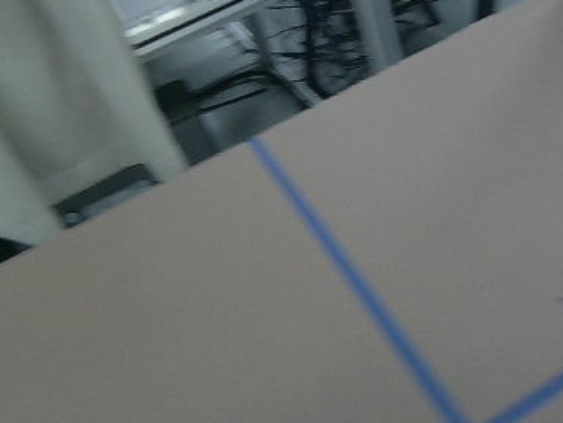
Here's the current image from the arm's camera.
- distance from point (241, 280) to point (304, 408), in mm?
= 129
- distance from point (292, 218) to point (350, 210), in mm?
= 47
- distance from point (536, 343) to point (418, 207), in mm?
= 150
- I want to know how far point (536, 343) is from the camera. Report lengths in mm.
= 395
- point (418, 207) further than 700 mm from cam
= no
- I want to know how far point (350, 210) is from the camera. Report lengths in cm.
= 54.4
